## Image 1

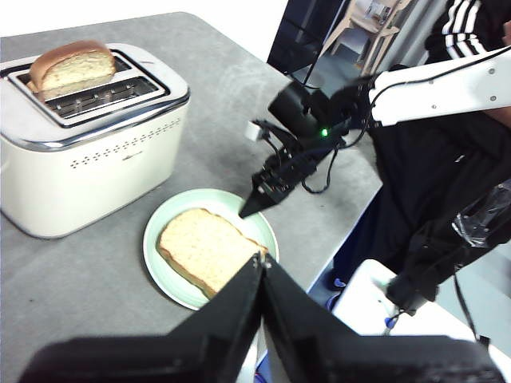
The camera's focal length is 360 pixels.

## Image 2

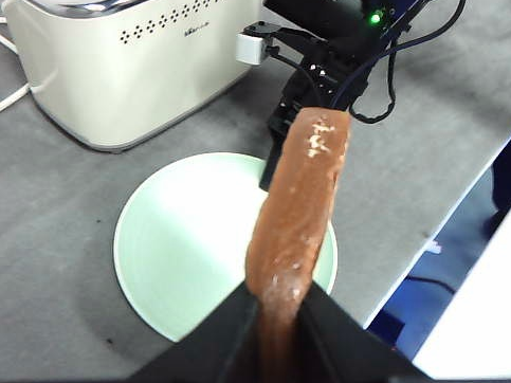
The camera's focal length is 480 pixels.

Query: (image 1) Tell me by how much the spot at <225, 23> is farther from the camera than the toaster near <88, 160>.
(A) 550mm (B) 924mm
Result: (B) 924mm
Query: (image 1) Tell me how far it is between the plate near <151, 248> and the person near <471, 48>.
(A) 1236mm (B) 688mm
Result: (B) 688mm
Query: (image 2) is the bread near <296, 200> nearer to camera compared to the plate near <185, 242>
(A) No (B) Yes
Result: (B) Yes
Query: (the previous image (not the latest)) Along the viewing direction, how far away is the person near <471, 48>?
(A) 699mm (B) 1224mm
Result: (A) 699mm
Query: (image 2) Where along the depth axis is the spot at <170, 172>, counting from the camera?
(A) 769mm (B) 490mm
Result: (B) 490mm
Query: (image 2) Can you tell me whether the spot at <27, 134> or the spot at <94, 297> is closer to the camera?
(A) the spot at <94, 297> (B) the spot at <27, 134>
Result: (A) the spot at <94, 297>
